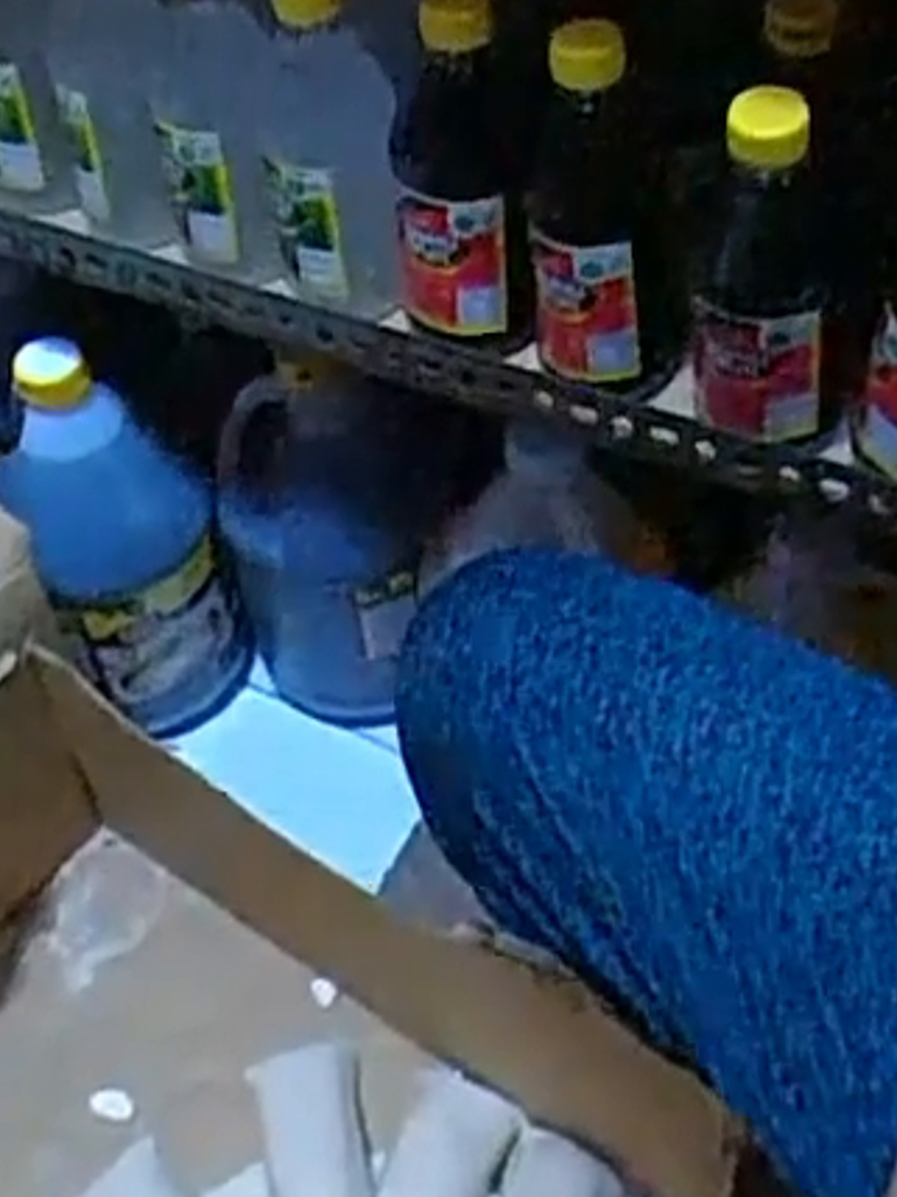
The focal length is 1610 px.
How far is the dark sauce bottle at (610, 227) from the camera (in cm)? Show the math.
Opposite edges: (583, 17), (610, 391)
Physical size ~ 15.7 cm
Size in the image = sqrt((610 - 583)**2 + (391 - 17)**2) = 375 px
Depth = focal length * physical size / size in the image = 1610 * 15.7 / 375 = 67.4 cm
